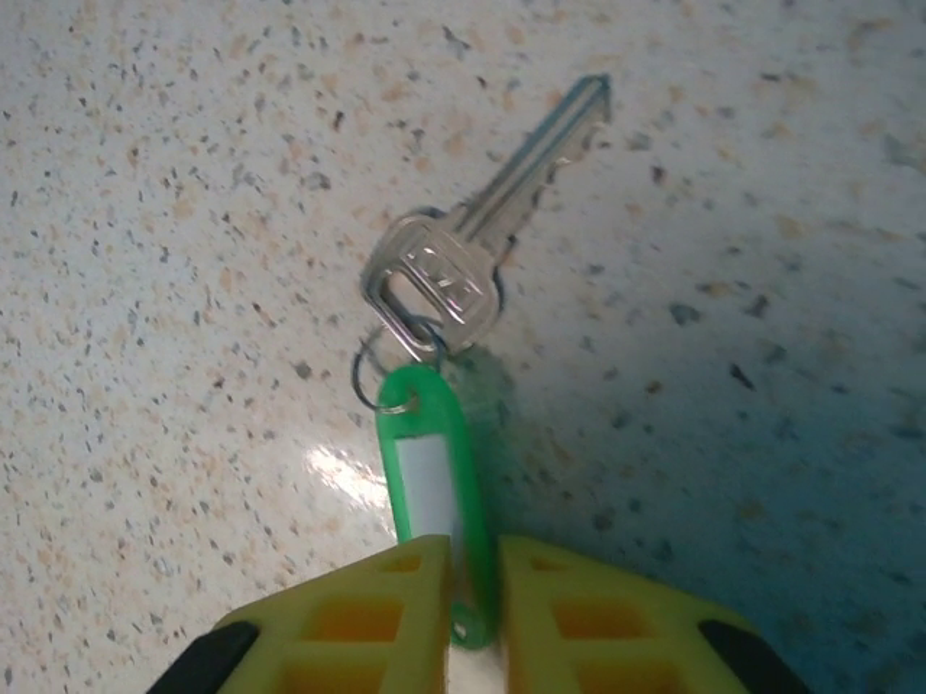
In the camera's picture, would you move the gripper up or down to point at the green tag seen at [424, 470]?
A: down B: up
B: up

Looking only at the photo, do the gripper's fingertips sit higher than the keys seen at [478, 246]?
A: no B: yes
A: no

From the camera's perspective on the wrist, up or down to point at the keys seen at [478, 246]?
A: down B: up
B: up

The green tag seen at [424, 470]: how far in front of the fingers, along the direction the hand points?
0.8 centimetres

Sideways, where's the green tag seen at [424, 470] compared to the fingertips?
left by 0.8 centimetres

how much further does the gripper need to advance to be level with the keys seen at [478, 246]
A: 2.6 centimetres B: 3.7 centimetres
A: 2.6 centimetres

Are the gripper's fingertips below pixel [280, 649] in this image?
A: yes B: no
B: no

